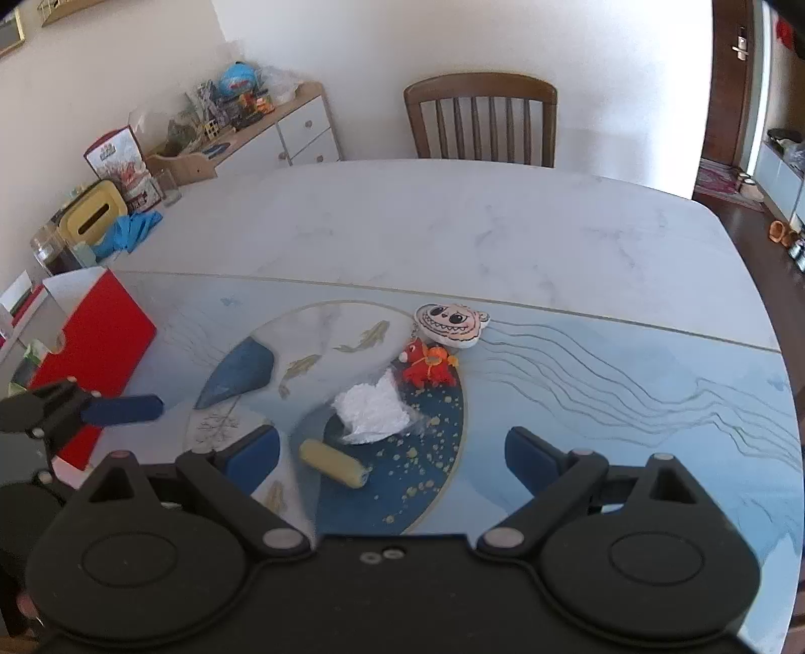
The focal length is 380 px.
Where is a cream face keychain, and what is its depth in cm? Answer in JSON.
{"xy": [450, 324], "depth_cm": 27.8}
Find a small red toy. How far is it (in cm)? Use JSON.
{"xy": [428, 364], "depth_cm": 28.0}
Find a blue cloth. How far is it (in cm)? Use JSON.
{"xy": [131, 228], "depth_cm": 60.5}
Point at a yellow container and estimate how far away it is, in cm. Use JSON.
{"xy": [92, 216], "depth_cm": 60.6}
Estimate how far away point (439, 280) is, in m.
0.361
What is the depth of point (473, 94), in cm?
89.6
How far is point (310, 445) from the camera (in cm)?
25.0
